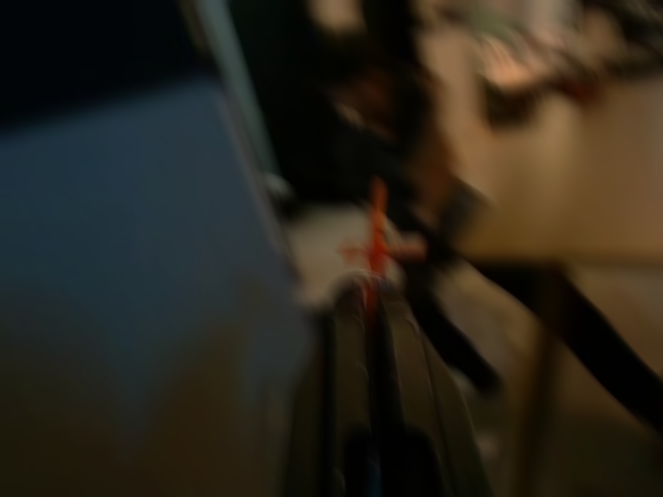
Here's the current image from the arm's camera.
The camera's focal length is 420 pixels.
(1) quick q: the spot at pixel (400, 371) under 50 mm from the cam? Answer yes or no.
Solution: no
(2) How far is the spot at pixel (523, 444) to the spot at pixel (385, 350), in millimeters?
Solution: approximately 889 mm
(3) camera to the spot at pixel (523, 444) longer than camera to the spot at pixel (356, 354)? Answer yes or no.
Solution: yes
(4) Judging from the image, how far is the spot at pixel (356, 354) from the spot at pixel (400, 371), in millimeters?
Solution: approximately 9 mm
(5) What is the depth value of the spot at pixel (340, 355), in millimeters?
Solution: approximately 76 mm
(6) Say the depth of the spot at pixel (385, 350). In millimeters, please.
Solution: approximately 79 mm
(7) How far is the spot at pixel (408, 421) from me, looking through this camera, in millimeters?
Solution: approximately 66 mm
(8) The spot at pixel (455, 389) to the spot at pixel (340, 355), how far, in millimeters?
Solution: approximately 22 mm
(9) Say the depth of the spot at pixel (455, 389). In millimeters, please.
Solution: approximately 75 mm
